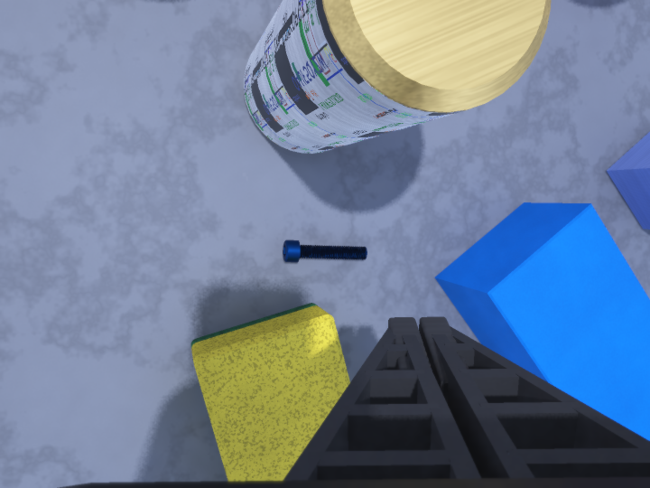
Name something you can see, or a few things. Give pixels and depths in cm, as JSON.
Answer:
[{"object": "sponge", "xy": [270, 388], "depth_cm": 22.8}, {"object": "block", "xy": [561, 306], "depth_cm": 23.6}, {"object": "bolt", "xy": [320, 251], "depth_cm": 25.2}, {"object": "can", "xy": [384, 65], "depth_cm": 12.2}]

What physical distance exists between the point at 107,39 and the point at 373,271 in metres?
0.143

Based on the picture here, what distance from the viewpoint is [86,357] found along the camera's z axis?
0.782 feet

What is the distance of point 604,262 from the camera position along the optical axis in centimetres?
24.0

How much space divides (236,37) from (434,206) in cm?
11.2

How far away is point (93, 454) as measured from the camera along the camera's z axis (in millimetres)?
242

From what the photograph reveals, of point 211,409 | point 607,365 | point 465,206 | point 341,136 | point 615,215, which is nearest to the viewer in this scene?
point 341,136

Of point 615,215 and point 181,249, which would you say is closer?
point 181,249

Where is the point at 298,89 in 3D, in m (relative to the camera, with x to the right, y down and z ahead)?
(-0.007, -0.042, 0.165)

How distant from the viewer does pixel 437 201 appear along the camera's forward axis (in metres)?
0.272

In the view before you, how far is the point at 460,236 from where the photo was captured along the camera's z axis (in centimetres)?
27.6

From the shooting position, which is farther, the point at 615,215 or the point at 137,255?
the point at 615,215

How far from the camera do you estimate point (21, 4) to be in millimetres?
223

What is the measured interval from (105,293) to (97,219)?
0.029 m

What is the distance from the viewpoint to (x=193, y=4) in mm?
239

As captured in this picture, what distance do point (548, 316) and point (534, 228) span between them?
0.125 feet

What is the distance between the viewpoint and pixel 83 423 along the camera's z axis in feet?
0.787

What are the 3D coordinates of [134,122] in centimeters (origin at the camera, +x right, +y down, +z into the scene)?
(-7.5, -4.8, 23.6)
